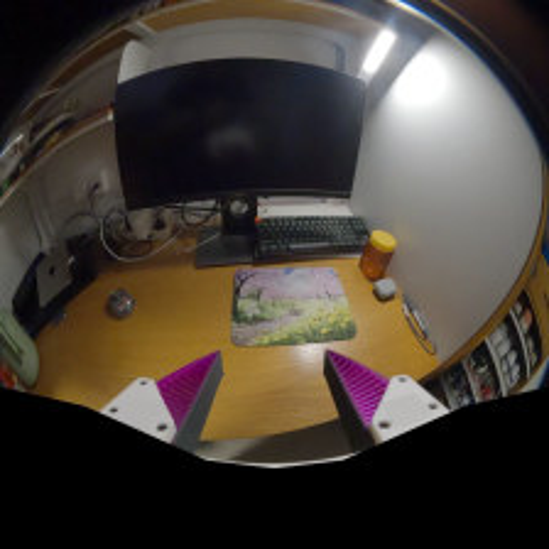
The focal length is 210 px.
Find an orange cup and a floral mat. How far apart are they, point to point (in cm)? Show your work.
Orange cup: at (376, 253), depth ≈ 51.1 cm
Floral mat: at (300, 305), depth ≈ 47.9 cm
Gap across the image ≈ 23.9 cm
Depth gap = 51.1 − 47.9 = 3.2 cm
Total distance = √(gap across the image² + depth gap²) = √(23.9² + 3.2²) = 24.1 cm
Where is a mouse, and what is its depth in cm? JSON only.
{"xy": [386, 287], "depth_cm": 49.6}
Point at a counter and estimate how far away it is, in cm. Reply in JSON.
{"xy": [172, 344], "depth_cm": 38.4}
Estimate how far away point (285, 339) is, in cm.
41.5
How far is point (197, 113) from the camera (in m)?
0.304
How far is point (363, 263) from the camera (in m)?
0.559
